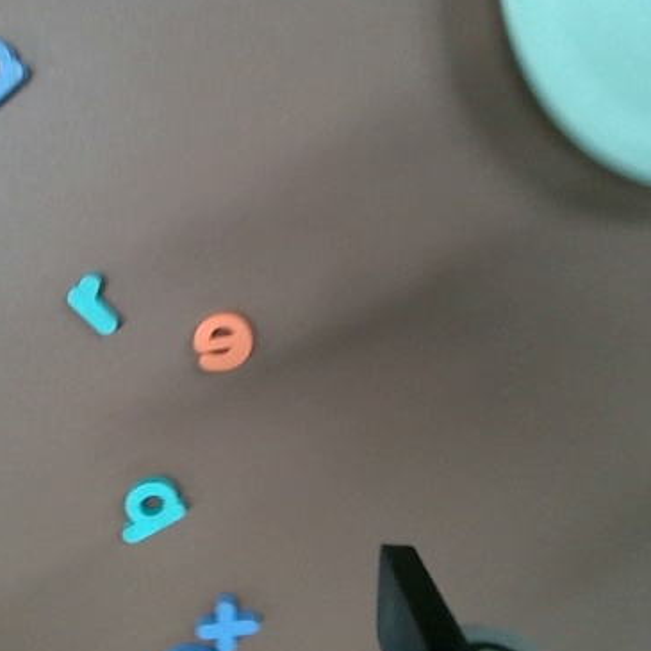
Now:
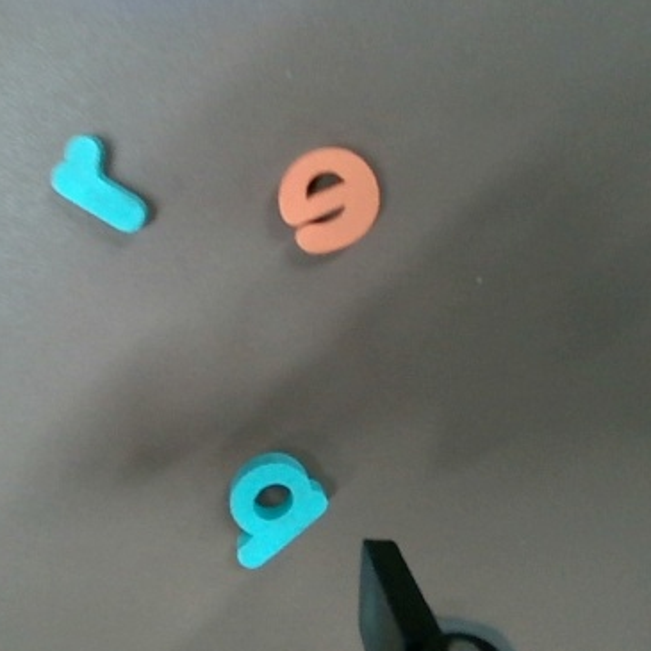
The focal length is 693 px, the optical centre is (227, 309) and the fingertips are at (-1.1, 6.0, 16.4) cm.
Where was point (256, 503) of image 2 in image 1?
[141, 505]
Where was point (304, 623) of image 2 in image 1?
[154, 582]
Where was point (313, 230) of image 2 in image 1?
[209, 357]
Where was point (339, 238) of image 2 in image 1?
[224, 364]
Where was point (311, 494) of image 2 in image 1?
[176, 506]
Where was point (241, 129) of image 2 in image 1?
[182, 290]
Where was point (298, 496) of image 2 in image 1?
[168, 505]
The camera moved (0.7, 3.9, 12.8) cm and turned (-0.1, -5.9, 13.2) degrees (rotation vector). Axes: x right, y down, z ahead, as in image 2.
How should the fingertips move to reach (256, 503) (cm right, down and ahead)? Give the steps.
Match in image 1: (141, 505)
Lens distortion: small
Without the rotation = (141, 505) rotated by (0.1, 5.9, -13.2) degrees = (259, 509)
Disparity in y = 509 - 503 = 6 px, too small to triangulate
Depth by eye ≈ 19.9 cm
Right of the camera = (x - centre x) · depth / focal length = (256 - 227) · 19.9 / 693 = 0.8 cm
Down from the camera = (y - centre y) · depth / focal length = (503 - 309) · 19.9 / 693 = 5.6 cm
From the fingertips = (right, down, depth) - fingertips = (0.8, 5.6, 19.9) - (-1.1, 6.0, 16.4) = (1.9, -0.4, 3.5) cm
Between the fingers? no
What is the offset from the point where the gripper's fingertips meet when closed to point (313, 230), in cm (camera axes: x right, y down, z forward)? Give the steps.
Match in image 1: (209, 357)
Lens distortion: small
Without the rotation = (209, 357) rotated by (0.1, 5.9, -13.2) degrees = (291, 351)
Disparity in y = 351 - 230 = 121 px
Pixels from centre = 351 - 309 = 42 px
Depth = (focal length · move down - pixels from centre · move ahead) / disparity = (693 · 3.9 - 42 · 12.8) / 121 = (2702.7 - 537.6) / 121 = 2165.1 / 121 = 17.9 cm
Right of the camera = (x - centre x) · depth / focal length = (313 - 227) · 17.9 / 693 = 2.2 cm
Down from the camera = (y - centre y) · depth / focal length = (230 - 309) · 17.9 / 693 = -2.0 cm
From the fingertips = (right, down, depth) - fingertips = (2.2, -2.0, 17.9) - (-1.1, 6.0, 16.4) = (3.3, -8.0, 1.5) cm
Between the fingers? no
